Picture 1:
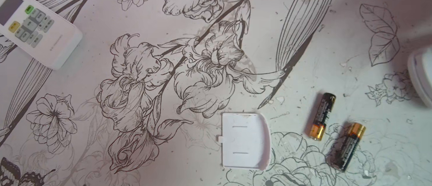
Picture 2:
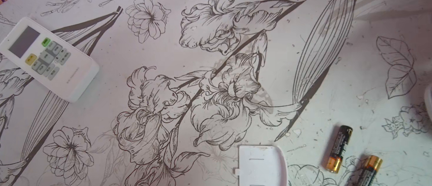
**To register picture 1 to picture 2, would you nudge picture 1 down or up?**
down

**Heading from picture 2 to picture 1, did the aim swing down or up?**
down

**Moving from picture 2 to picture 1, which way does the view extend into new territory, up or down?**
down

